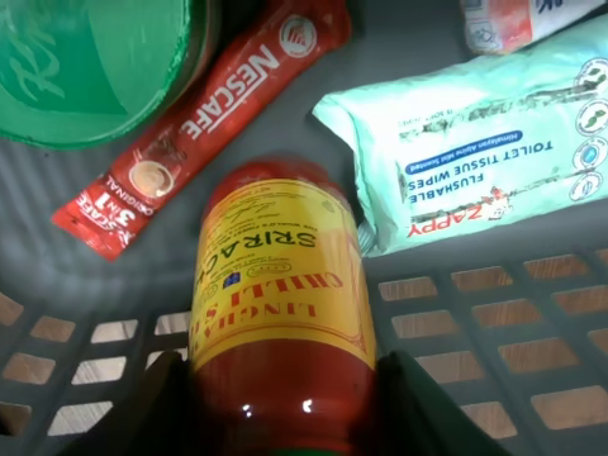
The camera is separated from the spot at [511, 148] by 6 inches.
As for the spot at [56, 52] and the spot at [465, 162], the farther away is the spot at [465, 162].
The distance of the spot at [445, 203] from the round green plastic lid at [72, 63] is about 5 inches.
Of the spot at [409, 318] and the round green plastic lid at [72, 63], nearest the camera position is the round green plastic lid at [72, 63].
Of the two, the spot at [354, 112] and the spot at [0, 113], the farther is the spot at [354, 112].
The spot at [445, 203] lies at roughly 7 inches from the camera.
The distance from the spot at [465, 162] to the spot at [354, 112] is 2 inches.
The straight-line distance between the spot at [56, 52] and the spot at [409, 318] is 6 inches.
